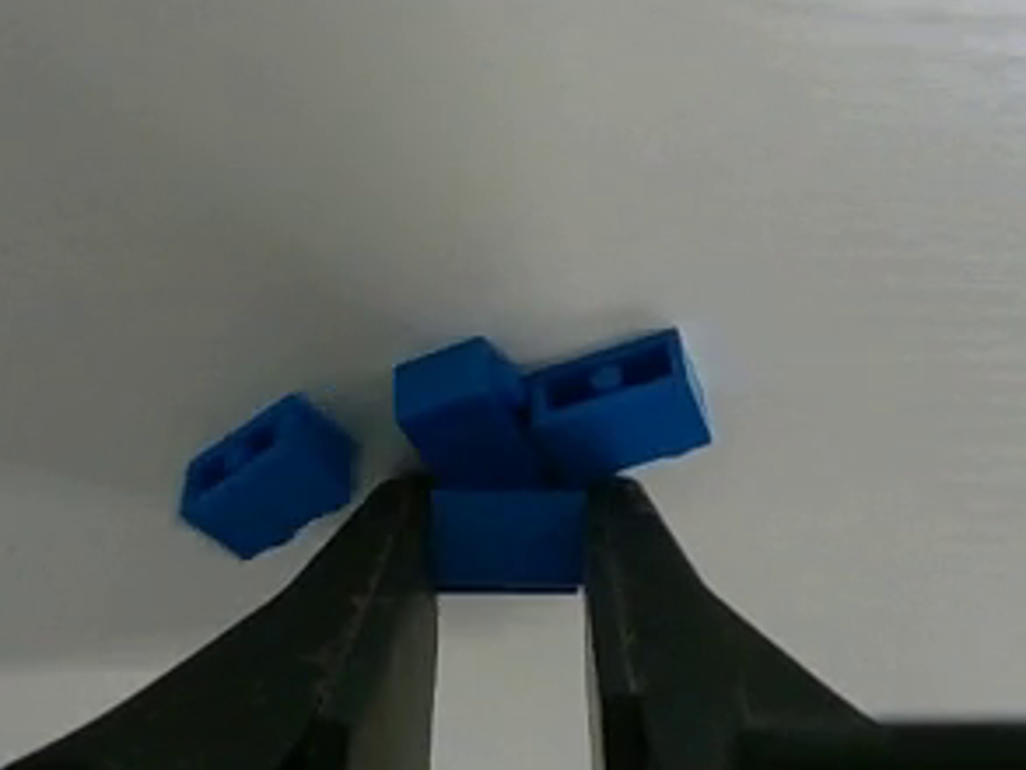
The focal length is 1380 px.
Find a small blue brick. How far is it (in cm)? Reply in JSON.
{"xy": [285, 467], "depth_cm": 13.5}
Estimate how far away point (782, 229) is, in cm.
12.8
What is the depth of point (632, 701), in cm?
8.6
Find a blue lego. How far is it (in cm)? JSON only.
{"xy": [502, 544], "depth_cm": 13.9}
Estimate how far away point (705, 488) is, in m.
0.150
